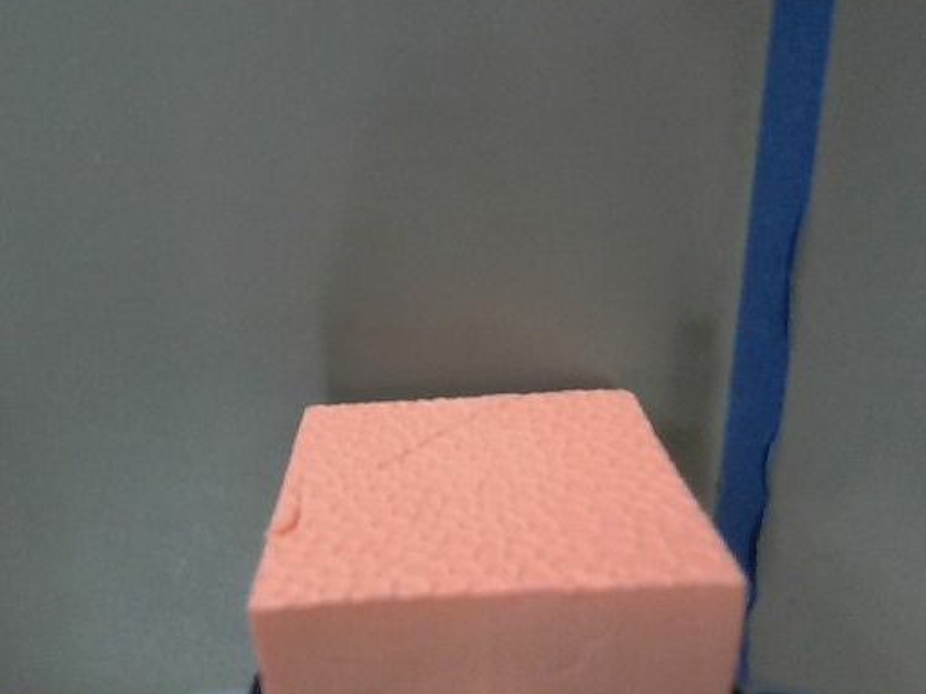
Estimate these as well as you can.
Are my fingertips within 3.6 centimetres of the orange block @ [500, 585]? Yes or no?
no
